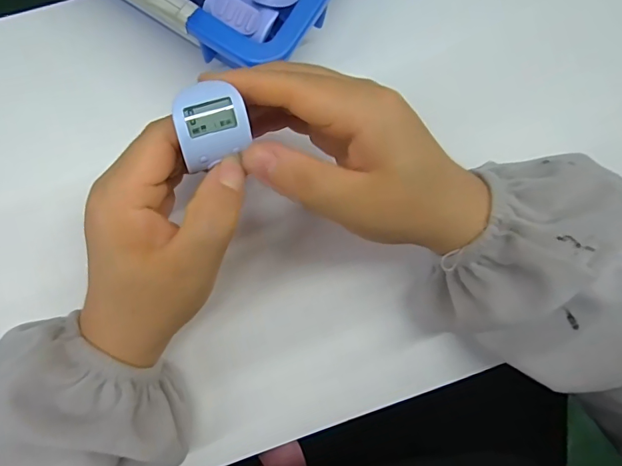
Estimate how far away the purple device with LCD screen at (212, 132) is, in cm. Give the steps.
Edge pixels: (197, 82), (220, 161)
Physical span ≈ 3.6 cm
Apparent span = sqrt((220 - 197)^2 + (161 - 82)^2) = 82 px
Focal length ≈ 460 px
Depth = focal length * physical span / apparent span = 460 * 3.6 / 82 = 20.2 cm
